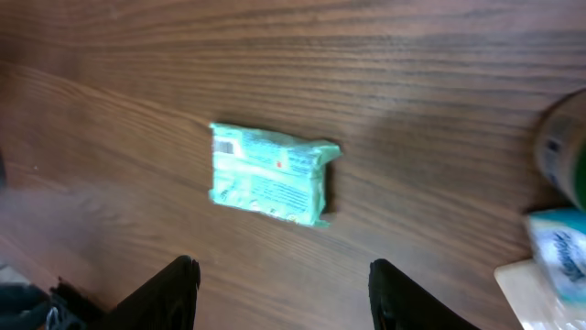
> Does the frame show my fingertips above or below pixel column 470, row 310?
above
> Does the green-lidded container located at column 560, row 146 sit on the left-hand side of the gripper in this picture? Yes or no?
no
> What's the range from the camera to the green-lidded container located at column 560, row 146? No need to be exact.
6 inches
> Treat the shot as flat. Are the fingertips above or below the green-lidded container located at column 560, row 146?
below
